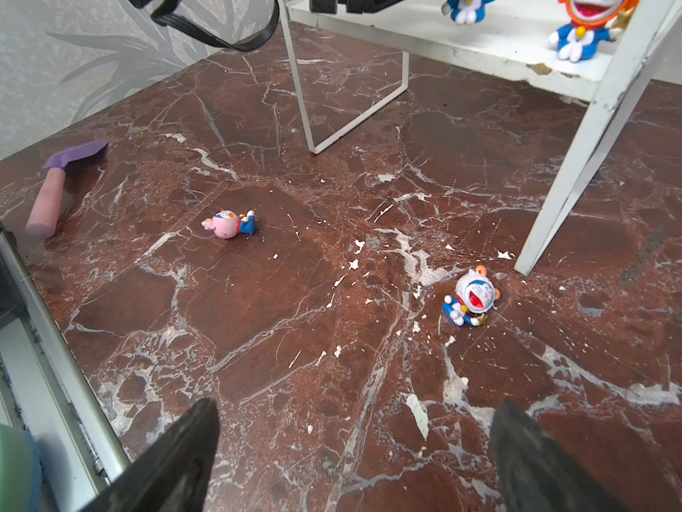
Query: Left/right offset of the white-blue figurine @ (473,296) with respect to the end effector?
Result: 100 millimetres right
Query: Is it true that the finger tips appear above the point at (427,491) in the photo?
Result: yes
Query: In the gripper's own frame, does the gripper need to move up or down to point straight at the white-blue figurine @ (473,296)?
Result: down
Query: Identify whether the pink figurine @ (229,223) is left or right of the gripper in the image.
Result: left
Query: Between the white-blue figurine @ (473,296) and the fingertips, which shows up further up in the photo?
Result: the white-blue figurine @ (473,296)
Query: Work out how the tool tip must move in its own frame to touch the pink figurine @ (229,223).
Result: 124 millimetres left; 56 millimetres down; 241 millimetres forward
